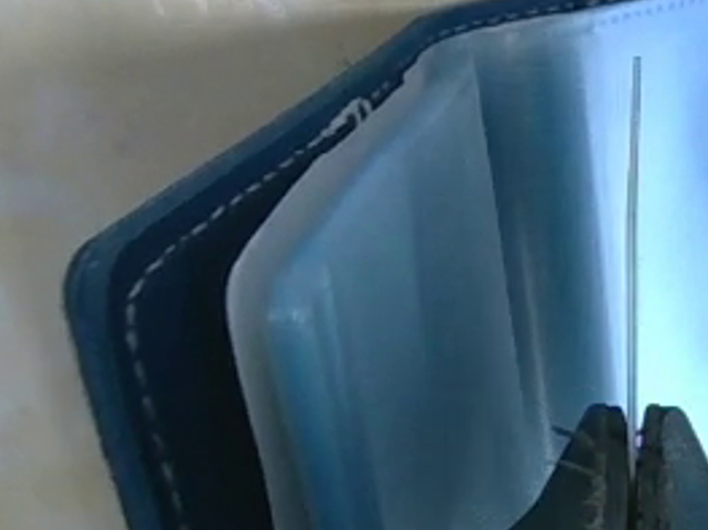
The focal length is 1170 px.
Q1. How much farther from the camera is the point at (6, 472) than the point at (289, 391)? Round it.
A1. 3 centimeters

Q2. How far away from the viewer does the point at (222, 404) sit? Round it.
A2. 14 centimeters

Q3. What's the range from the camera to the point at (74, 410)? Round it.
A3. 15 centimeters

Q4. Roughly how far is the point at (222, 404) from the point at (289, 391) in the actual scene? Round it.
A4. 3 centimeters

Q5. is the point at (55, 334) behind the point at (642, 73) depth-wise
A5. no

Q6. Estimate depth: the point at (485, 22). Round it.
A6. 16 centimeters

